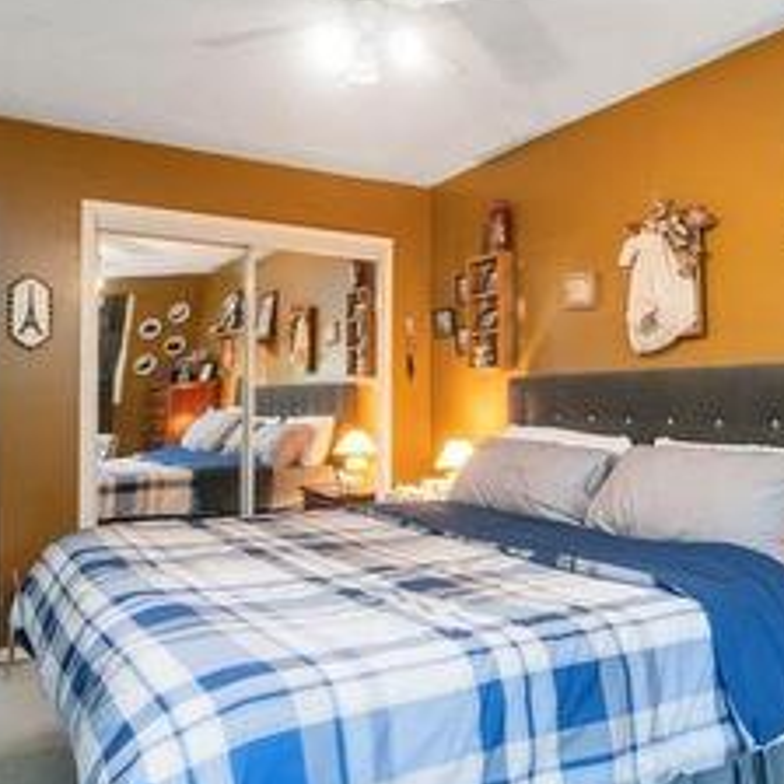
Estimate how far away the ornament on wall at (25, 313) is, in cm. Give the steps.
Endpoints: (29, 275), (29, 350)
Real size ≈ 35.5 cm
Size in the image = 350 - 275 = 75 px
Focal length ≈ 790 px
Depth = focal length · real size / size in the image = 790 · 35.5 / 75 = 373.9 cm
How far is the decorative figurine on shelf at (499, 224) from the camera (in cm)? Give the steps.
Endpoints: (501, 201), (498, 253)
Real size ≈ 27.3 cm
Size in the image = √((501 - 498)² + (253 - 201)²) = 52 px
Depth = focal length · real size / size in the image = 790 · 27.3 / 52 = 414.8 cm
